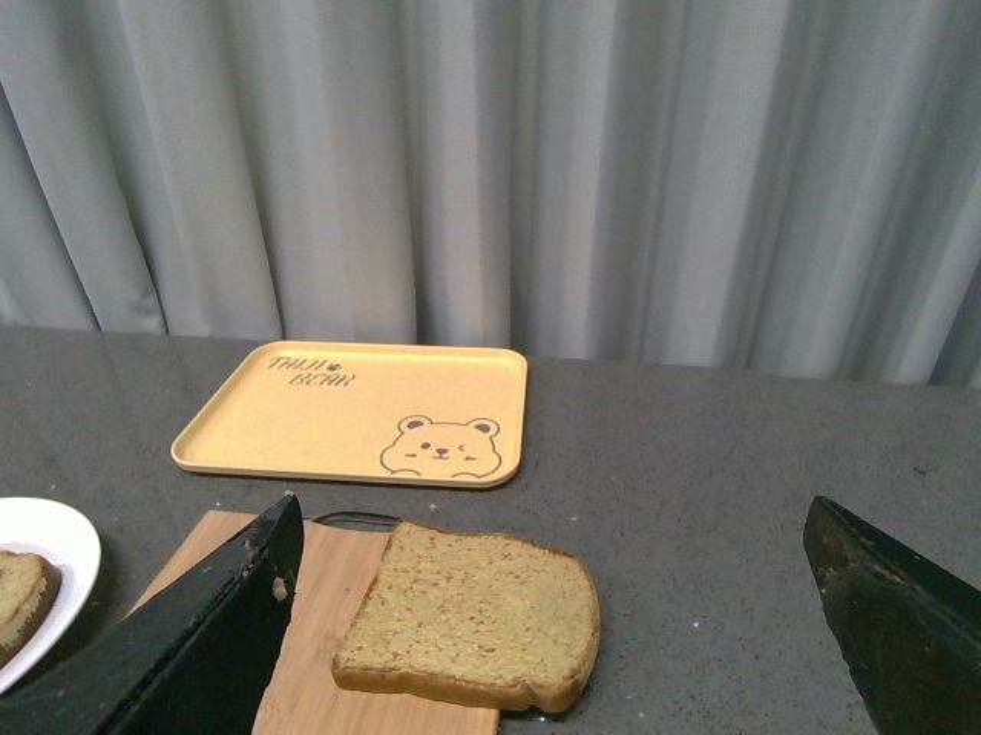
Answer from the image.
What's the gripper-frame vertical offset between the gripper's line and the top slice at [471, 619]? down: 24.1 cm
Would you say the top slice at [471, 619] is left or right of the gripper? left
how far till the fingertips are even with the top slice at [471, 619] 16.7 cm
